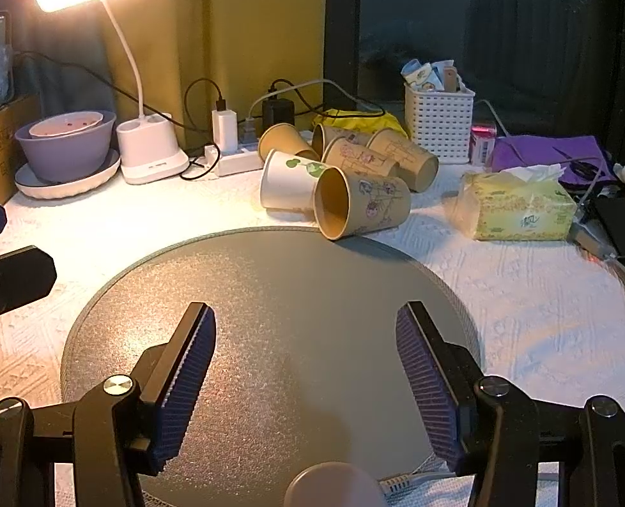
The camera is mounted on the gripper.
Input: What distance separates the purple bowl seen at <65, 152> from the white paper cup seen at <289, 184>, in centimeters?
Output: 32.1 cm.
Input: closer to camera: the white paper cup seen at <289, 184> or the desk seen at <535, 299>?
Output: The desk.
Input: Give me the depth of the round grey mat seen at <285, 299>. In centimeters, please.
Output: 32.3 cm.
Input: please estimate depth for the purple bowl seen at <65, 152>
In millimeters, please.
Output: 451 mm.
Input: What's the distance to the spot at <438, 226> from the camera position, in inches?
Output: 16.7 in.
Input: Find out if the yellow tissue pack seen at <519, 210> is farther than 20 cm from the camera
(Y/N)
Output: Y.
